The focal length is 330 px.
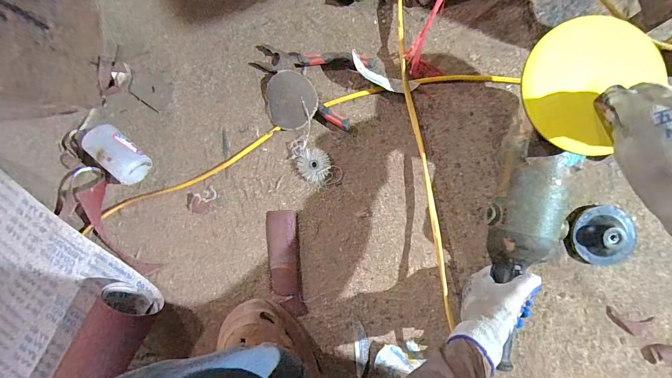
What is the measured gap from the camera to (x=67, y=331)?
0.512m

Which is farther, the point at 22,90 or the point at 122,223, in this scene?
the point at 122,223

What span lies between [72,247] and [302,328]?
0.379 meters

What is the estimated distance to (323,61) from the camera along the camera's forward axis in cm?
49.7

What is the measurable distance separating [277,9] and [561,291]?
2.003 ft

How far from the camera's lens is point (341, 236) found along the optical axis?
0.512 metres

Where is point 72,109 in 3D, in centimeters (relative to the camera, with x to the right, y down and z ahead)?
(-40.2, -12.1, 50.7)

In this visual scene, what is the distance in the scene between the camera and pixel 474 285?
0.452 meters

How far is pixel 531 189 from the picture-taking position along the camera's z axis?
1.364 feet

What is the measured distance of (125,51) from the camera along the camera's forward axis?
0.536 meters

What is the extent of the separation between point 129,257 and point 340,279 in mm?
333

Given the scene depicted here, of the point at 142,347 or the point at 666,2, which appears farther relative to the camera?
the point at 142,347

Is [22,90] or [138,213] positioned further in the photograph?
[138,213]

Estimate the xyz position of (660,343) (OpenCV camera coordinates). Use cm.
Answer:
(47.9, 22.8, 49.0)

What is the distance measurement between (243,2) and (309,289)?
455 mm

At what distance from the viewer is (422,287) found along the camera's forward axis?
1.650 feet

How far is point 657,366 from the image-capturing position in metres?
0.490

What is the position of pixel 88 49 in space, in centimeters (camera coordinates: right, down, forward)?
(-38.1, -21.5, 51.2)

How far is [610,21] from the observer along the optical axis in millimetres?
360

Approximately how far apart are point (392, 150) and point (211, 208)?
11.64 inches

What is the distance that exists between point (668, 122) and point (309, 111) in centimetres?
38.5
